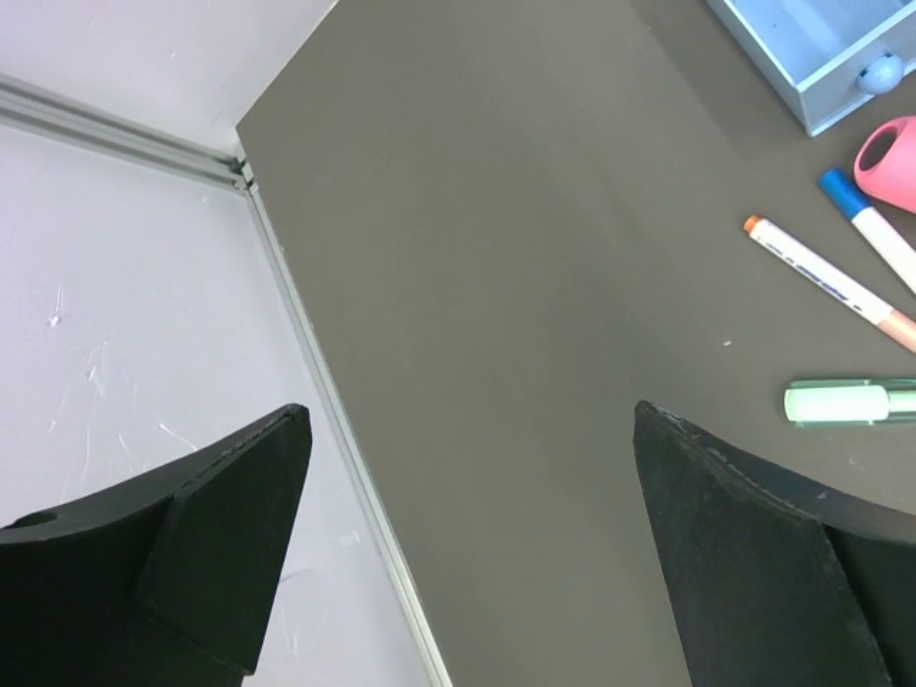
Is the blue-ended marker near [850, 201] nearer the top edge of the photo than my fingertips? Yes.
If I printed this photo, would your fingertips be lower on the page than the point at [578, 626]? No.
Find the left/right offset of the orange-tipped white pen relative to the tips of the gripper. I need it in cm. 17.8 cm to the right, more or less.
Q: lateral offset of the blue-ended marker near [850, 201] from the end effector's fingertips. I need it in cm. Best guess: 21.5 cm to the right.
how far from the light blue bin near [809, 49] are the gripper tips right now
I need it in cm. I'd put it at 33.7 cm.
